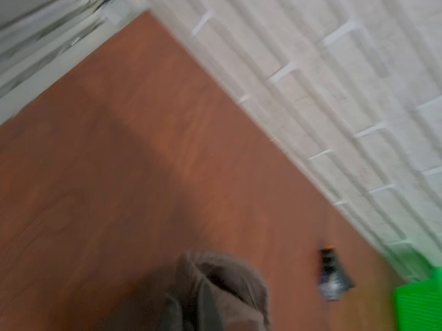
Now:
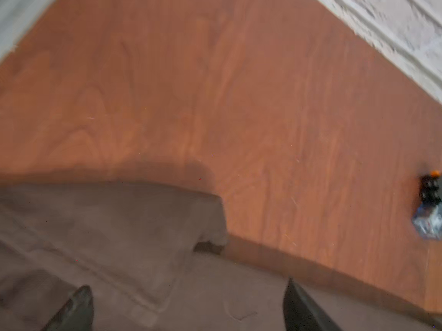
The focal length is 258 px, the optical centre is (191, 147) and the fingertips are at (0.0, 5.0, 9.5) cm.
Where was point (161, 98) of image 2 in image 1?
[142, 173]
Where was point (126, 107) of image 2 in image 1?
[114, 177]
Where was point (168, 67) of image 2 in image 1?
[148, 148]
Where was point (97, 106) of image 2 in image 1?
[89, 174]
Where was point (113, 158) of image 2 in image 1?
[100, 222]
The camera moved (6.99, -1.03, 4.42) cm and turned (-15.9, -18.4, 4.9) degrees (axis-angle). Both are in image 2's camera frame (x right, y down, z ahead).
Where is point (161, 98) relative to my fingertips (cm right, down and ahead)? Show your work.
Match in image 1: (142, 173)
Lens distortion: small
With the camera's turn undone = (142, 173) rotated by (15.9, 18.4, -4.9) degrees = (225, 101)
Shift in x = 225 - 161 = 64 px
Pixels from centre = 225 - 191 = 34 px
Depth = (focal length × move right - pixels from centre × move ahead) / shift = (258 × 6.99 - 34 × 4.42) / 64 = (1803.42 - 150.28) / 64 = 1653.14 / 64 = 25.8 cm
Right of the camera ≈ -2.9 cm
Down from the camera ≈ -4.5 cm
From the fingertips = (right, down, depth) - fingertips = (-2.9, -4.5, 25.8) - (0.0, 5.0, 9.5) = (-2.9, -9.5, 16.3) cm
If I closed now, would that point be between the fingertips? no
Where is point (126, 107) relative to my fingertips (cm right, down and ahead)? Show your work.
Match in image 1: (114, 177)
Lens distortion: small
With the camera's turn undone = (114, 177) rotated by (15.9, 18.4, -4.9) degrees = (199, 107)
Shift in x = 199 - 126 = 73 px
Pixels from centre = 199 - 191 = 8 px
Depth = (focal length × move right - pixels from centre × move ahead) / shift = (258 × 6.99 - 8 × 4.42) / 73 = (1803.42 - 35.36) / 73 = 1768.06 / 73 = 24.2 cm
Right of the camera ≈ -6.0 cm
Down from the camera ≈ -3.5 cm
From the fingertips = (right, down, depth) - fingertips = (-6.0, -3.5, 24.2) - (0.0, 5.0, 9.5) = (-6.0, -8.5, 14.7) cm
If I closed now, would that point be between the fingertips? no
